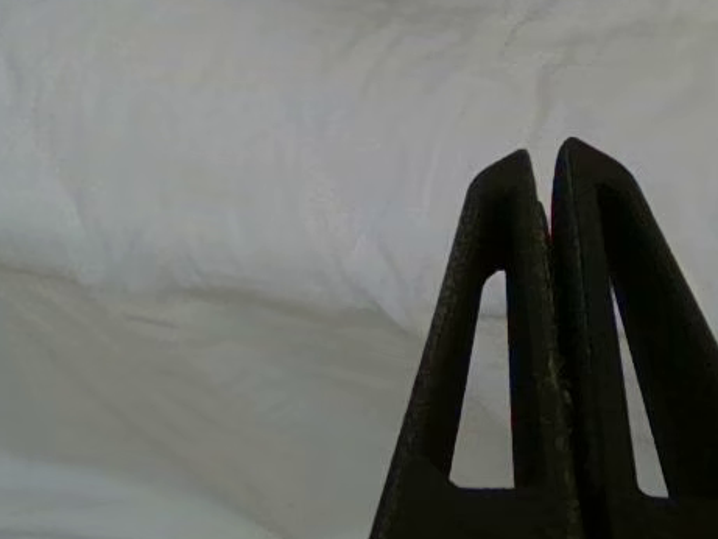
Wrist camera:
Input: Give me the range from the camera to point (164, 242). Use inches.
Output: Around 19.0in.
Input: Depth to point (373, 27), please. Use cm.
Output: Around 52.6cm.
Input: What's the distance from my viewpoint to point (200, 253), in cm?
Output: Around 47.8cm.
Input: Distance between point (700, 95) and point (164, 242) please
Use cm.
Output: Around 26.1cm.
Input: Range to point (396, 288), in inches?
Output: Around 18.0in.
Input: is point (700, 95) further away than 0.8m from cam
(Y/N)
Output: N.
